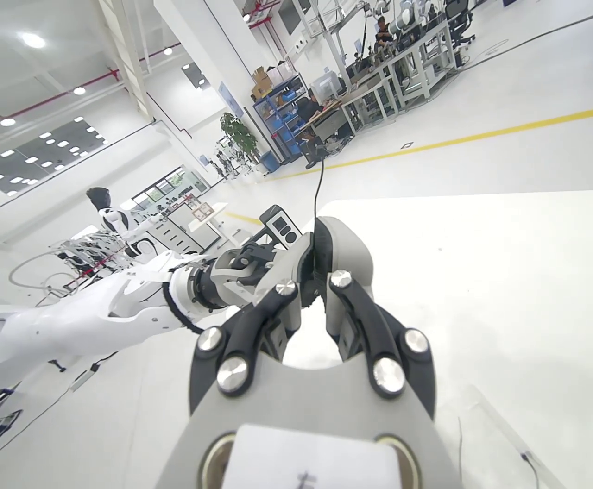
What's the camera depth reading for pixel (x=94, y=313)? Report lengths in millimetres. Approximately 245 mm
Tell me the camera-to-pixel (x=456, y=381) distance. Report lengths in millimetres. Approximately 267 mm
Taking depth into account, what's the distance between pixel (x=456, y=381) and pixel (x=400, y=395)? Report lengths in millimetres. Approximately 309 mm
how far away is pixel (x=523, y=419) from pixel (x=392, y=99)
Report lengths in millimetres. Approximately 4231 mm
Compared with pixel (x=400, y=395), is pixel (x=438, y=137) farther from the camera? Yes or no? Yes
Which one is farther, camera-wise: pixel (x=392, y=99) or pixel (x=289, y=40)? Pixel (x=289, y=40)
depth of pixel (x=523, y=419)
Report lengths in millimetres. Approximately 216 mm
